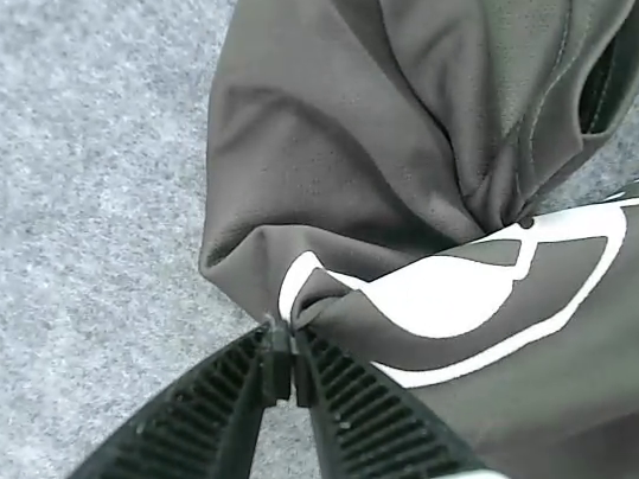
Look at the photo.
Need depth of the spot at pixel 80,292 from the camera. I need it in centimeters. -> Around 17.1 cm
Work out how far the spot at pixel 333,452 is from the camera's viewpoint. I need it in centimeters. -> Around 8.7 cm
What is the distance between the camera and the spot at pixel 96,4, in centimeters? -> Around 14.7 cm
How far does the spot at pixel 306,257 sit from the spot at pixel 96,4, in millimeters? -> Around 90 mm
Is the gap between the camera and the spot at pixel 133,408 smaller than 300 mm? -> Yes
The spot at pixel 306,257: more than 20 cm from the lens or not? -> No
